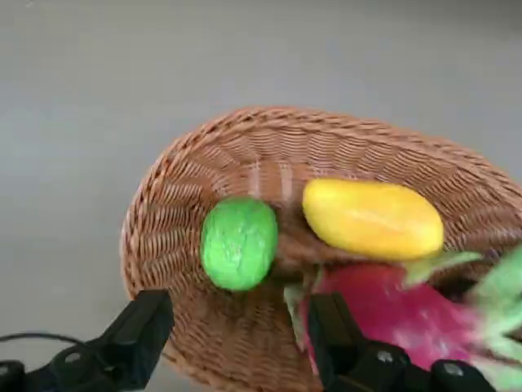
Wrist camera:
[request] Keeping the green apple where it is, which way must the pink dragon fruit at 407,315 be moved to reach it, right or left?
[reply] Left.
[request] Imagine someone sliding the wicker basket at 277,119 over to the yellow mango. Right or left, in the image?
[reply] Right.
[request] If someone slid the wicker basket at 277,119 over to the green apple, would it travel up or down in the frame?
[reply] Down.
